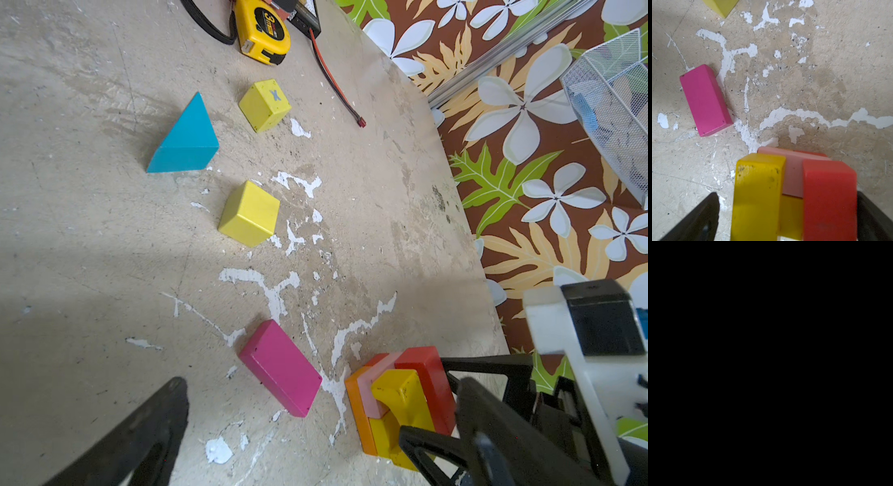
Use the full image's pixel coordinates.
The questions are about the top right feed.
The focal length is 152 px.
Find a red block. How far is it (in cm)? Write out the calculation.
Pixel: (829, 205)
Opposite edges: (804, 204), (857, 204)
Apparent span = 857 − 804 = 53 px
True span ≈ 2.9 cm
Distance = focal length × true span ÷ apparent span = 152 × 2.9 ÷ 53 = 8.3 cm
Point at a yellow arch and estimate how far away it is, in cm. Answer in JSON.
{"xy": [758, 202], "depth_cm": 8.9}
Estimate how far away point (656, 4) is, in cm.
17.3
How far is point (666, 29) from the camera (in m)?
0.17
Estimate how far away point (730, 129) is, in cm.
15.5
